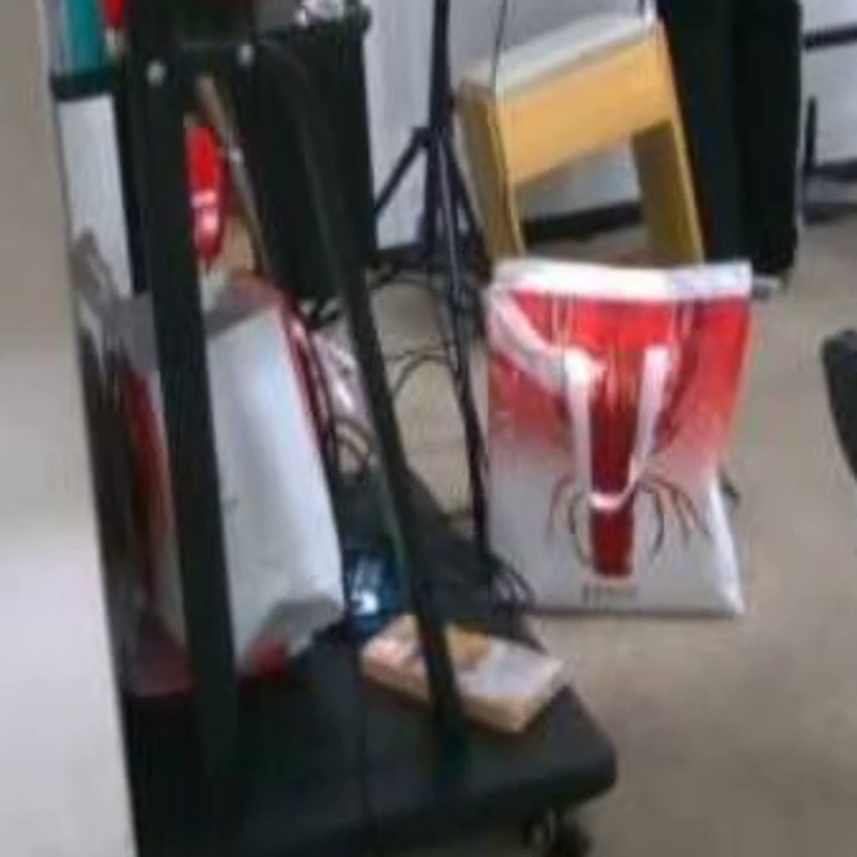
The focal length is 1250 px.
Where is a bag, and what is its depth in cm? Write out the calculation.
Location: (614, 357)
Endpoints: (488, 433), (727, 439)
Apparent span = sqrt((727 - 488)**2 + (439 - 433)**2) = 239 px
Actual span ~ 26.0 cm
Depth = focal length * actual span / apparent span = 1250 * 26.0 / 239 = 136.0 cm
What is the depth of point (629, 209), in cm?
289.4
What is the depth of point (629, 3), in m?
2.975
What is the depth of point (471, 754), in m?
1.099
